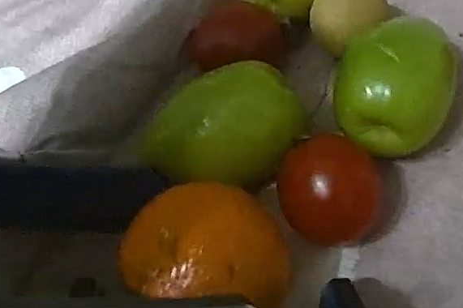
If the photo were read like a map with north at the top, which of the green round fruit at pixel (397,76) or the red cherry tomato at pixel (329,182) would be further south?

the red cherry tomato

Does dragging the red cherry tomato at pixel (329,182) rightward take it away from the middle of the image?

yes

